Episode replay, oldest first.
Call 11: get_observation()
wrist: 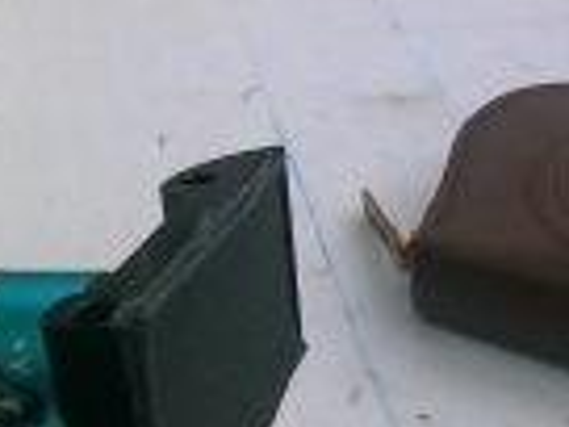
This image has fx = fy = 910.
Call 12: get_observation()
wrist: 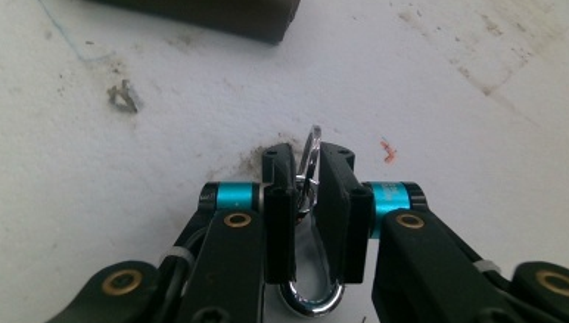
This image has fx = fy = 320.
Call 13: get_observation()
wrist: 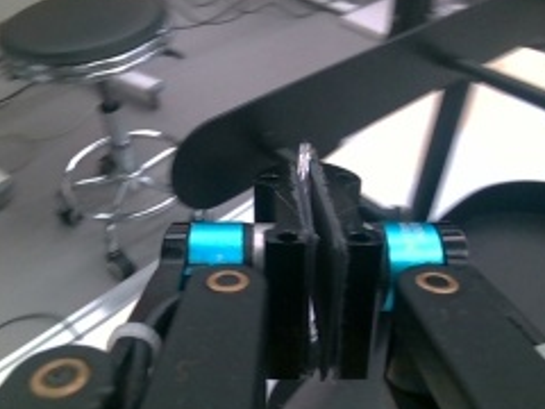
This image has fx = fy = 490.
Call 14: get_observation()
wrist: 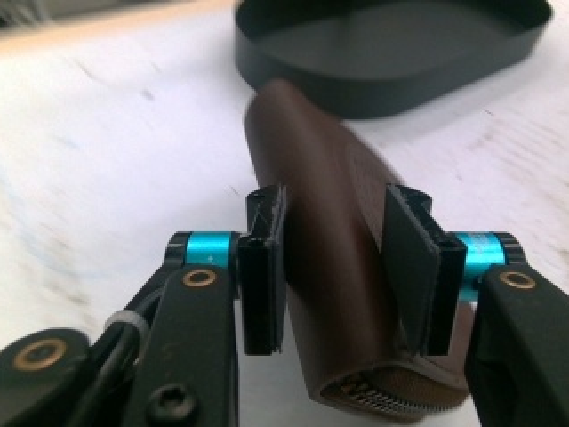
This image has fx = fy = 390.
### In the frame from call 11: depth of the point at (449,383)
20 cm, roughly.

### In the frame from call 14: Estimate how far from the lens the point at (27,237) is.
It's 17 cm away.

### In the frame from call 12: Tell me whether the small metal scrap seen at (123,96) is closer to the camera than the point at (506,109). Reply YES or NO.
YES.

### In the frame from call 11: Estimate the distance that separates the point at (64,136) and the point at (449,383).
I get 14 cm.

